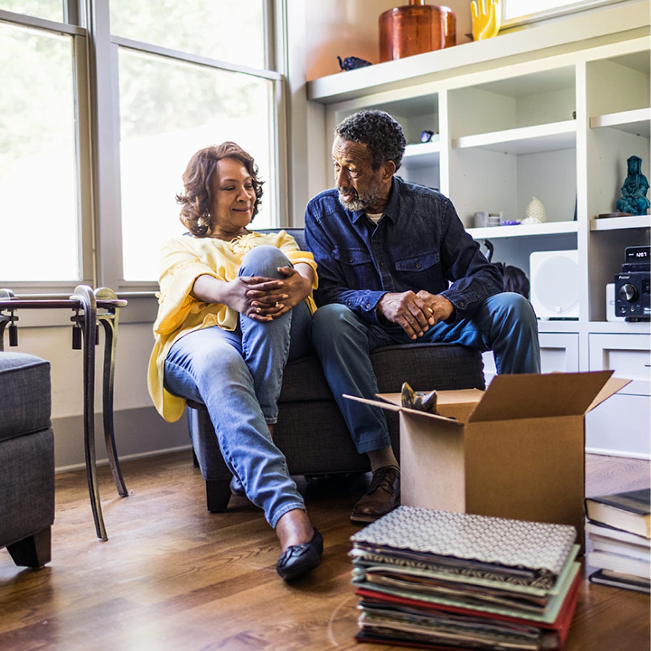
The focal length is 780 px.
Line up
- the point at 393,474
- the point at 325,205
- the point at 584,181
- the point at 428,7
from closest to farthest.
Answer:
the point at 393,474, the point at 325,205, the point at 584,181, the point at 428,7

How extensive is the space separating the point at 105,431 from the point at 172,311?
1.92ft

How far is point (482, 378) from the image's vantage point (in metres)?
2.25

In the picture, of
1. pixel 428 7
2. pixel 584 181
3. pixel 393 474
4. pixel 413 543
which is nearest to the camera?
pixel 413 543

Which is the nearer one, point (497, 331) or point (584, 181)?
point (497, 331)

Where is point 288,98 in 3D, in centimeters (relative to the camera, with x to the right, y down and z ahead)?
(-17, -105, 361)

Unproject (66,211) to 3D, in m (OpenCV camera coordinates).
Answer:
(-0.93, -0.41, 2.82)

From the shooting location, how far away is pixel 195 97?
10.8ft

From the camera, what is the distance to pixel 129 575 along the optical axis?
62.4 inches

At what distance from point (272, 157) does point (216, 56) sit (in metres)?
0.51

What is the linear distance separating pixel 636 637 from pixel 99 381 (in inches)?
81.2

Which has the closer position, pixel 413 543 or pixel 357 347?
pixel 413 543

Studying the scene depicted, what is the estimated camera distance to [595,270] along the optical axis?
299 centimetres

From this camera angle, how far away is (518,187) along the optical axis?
3.72m

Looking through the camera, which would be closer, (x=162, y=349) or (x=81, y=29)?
(x=162, y=349)

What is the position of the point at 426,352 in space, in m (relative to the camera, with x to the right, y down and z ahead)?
(0.28, 0.07, 2.18)

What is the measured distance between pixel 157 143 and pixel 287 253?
1114 mm

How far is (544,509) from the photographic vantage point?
5.00 feet

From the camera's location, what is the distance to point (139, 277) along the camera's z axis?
3039 mm

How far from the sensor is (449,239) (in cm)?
238

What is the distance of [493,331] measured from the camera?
7.13 feet

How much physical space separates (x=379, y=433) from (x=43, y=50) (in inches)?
71.8

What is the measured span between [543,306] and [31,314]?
1.92 metres
